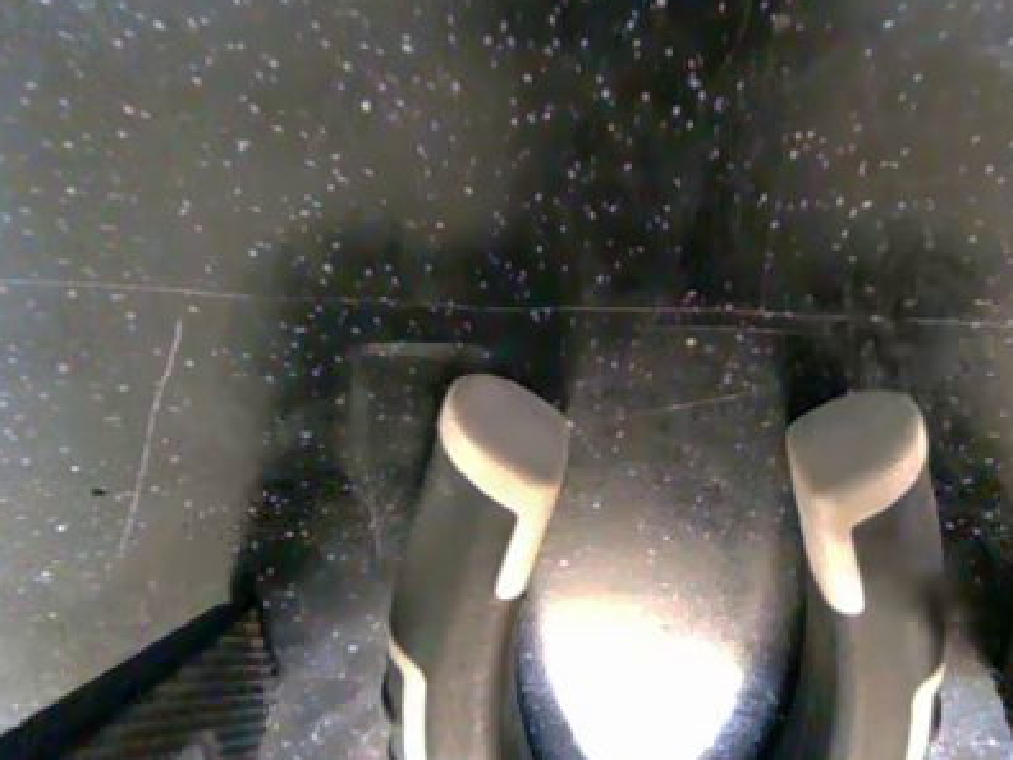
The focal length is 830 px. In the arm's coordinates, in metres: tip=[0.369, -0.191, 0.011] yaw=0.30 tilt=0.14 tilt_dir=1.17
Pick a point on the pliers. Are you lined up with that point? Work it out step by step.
Pliers: at (497, 513)
Going straight down, the gripper lands at: (616, 652)
Gap right in the picture ≈ -0.010 m
Gap up in the picture ≈ 0.027 m
Picture right, in the arm's axes = (cos(yaw), sin(yaw)) = (cos(0.30), sin(0.30)) = (0.955, 0.296)
Picture up, in the arm's axes = (-sin(yaw), cos(yaw)) = (-0.296, 0.955)
Move = gap right × picture right + gap up × picture up = -0.010 × (0.955, 0.296) + 0.027 × (-0.296, 0.955) = (-0.018, 0.023) m
Target = tip + move = (0.369, -0.191) + (-0.018, 0.023) = (0.351, -0.168) m
Length of the move = √((-0.018)² + 0.023²) = 0.029 m
Lined up (within 0.02 m)? 0.029 ≥ 0.02, so no
